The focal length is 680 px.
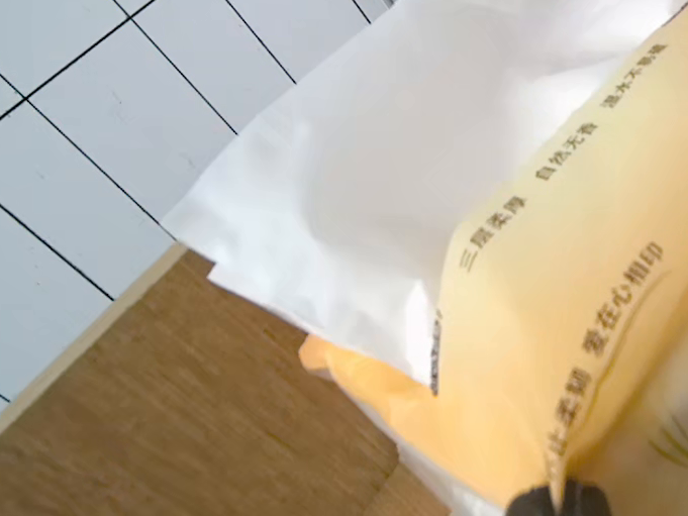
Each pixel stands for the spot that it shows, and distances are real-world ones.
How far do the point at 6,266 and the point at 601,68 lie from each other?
0.51 m

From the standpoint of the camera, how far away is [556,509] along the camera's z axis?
0.09 meters

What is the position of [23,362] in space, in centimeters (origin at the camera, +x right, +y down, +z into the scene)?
(-20.6, 6.0, 58.1)

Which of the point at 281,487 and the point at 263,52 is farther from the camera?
the point at 263,52

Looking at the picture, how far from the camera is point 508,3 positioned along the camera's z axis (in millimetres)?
170

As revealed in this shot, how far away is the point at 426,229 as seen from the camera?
0.14 metres

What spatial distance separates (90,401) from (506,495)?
0.319 feet

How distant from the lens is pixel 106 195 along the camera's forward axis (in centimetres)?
57.7

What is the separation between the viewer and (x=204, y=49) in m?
0.58

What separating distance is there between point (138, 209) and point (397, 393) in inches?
19.22

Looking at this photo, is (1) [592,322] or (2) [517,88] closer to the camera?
(1) [592,322]

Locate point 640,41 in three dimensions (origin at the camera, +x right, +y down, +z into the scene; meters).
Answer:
(0.066, -0.046, 0.141)

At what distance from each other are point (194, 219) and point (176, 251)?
0.036ft

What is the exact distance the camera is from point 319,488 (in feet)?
0.61

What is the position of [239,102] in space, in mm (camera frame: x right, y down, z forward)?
(-79, -120, 595)

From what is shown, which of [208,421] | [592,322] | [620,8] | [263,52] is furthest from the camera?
[263,52]

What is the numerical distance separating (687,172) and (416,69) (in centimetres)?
7.8

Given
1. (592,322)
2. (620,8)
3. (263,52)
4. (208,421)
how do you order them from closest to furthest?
1. (592,322)
2. (620,8)
3. (208,421)
4. (263,52)

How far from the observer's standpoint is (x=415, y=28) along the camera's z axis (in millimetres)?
166

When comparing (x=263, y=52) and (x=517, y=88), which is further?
(x=263, y=52)

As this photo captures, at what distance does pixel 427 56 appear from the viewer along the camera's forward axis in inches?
6.39

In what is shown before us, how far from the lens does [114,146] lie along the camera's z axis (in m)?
0.57
